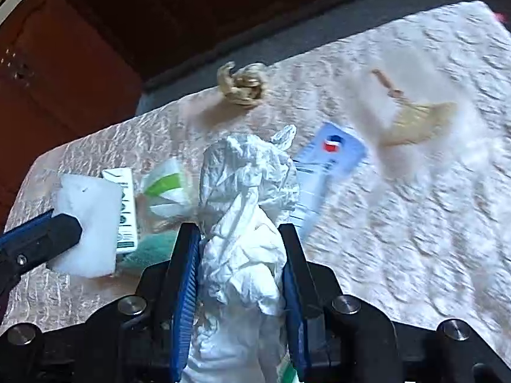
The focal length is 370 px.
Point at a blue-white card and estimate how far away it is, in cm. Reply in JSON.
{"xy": [333, 148], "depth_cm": 30.4}
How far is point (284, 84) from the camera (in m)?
0.414
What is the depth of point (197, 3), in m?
1.342
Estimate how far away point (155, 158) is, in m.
0.473
